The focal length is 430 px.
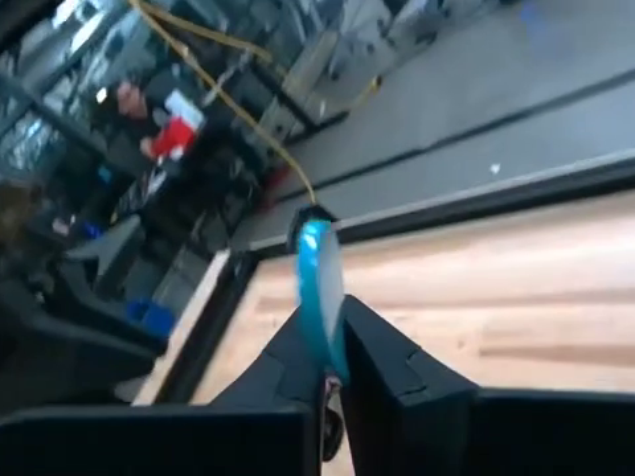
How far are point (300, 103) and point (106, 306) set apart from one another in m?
3.58

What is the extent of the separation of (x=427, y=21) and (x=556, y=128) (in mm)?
1869

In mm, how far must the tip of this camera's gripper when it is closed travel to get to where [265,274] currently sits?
579

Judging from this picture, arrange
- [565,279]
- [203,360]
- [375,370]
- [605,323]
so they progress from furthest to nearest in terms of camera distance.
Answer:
[203,360], [565,279], [605,323], [375,370]

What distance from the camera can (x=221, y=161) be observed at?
325.0 centimetres

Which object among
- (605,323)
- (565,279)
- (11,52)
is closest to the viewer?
(605,323)

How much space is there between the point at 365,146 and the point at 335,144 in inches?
16.37

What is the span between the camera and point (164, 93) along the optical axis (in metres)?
2.83

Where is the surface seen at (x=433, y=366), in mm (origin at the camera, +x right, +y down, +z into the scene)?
(18, 20, 68)

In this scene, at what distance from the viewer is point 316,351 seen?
0.236ft

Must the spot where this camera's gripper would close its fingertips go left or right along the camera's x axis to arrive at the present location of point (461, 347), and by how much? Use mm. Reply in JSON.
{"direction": "right", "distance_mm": 115}

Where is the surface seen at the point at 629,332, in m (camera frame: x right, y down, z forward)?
(0.199, 0.061, 0.287)

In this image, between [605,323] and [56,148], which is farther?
[56,148]

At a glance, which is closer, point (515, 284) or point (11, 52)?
point (515, 284)

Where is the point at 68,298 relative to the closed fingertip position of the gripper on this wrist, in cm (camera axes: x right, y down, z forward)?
(-14.0, 1.5, 11.6)

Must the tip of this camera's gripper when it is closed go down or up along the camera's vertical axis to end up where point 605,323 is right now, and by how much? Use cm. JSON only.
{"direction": "down", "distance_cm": 3.9}

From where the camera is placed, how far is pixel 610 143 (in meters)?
1.48

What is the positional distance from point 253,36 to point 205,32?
458 mm

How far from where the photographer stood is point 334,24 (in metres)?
3.78

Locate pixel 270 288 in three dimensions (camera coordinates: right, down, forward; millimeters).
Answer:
(-71, 76, 641)

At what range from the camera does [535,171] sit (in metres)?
1.63

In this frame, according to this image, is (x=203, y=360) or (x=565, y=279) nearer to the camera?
(x=565, y=279)

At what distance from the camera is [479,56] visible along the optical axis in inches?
96.54

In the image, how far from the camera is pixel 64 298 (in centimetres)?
22.5

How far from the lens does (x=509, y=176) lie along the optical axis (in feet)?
5.58

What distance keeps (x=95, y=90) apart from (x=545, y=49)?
3103 mm

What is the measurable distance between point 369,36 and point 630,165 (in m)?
3.64
